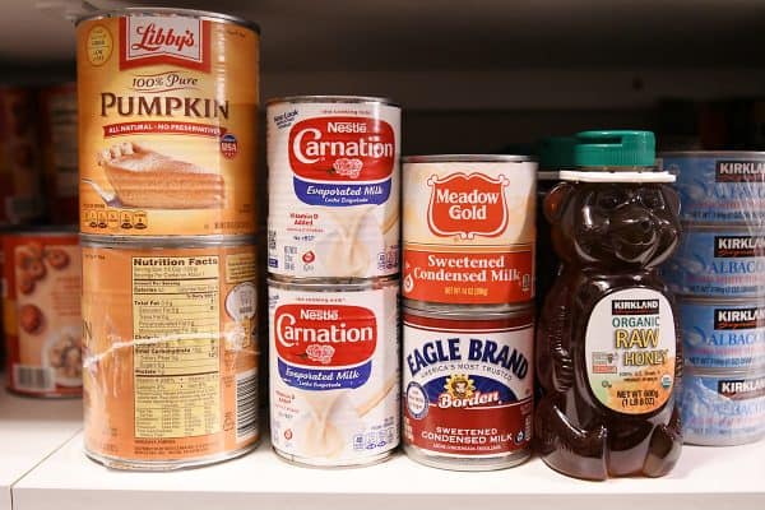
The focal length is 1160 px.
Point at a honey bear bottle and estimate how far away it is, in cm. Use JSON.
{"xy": [610, 315], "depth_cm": 64.0}
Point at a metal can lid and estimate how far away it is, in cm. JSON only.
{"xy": [170, 13], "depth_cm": 64.5}
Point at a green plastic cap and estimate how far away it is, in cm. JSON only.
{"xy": [615, 149], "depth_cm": 64.3}
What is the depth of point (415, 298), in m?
0.68
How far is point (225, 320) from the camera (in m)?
0.67
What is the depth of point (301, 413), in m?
0.67
